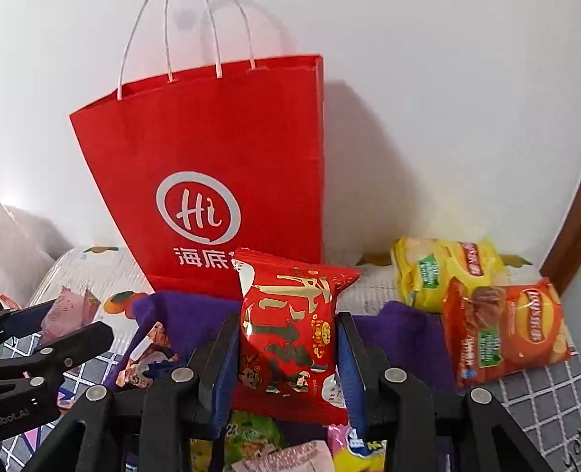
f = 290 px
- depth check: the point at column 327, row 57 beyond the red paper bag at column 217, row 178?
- yes
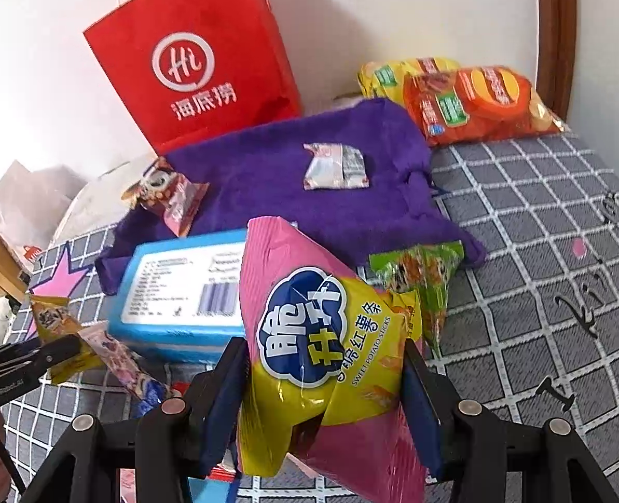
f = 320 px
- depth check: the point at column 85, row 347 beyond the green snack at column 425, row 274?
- yes
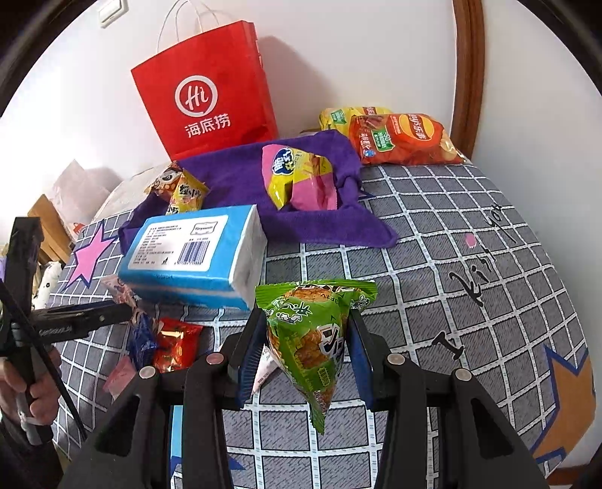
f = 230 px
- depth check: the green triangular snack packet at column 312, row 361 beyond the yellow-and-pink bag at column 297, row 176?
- no
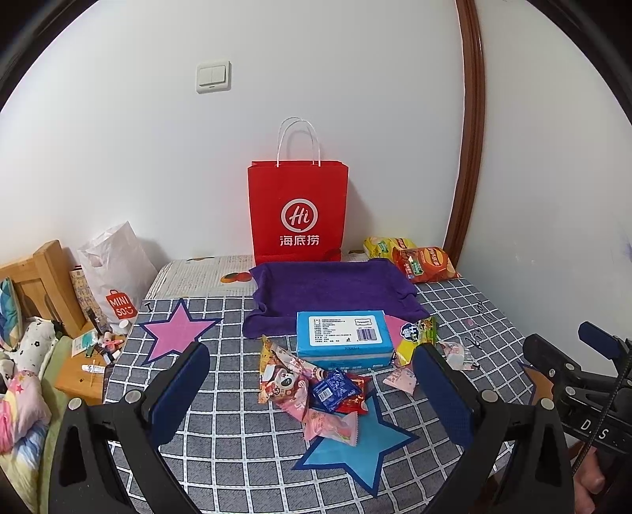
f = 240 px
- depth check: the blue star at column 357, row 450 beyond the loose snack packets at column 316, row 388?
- no
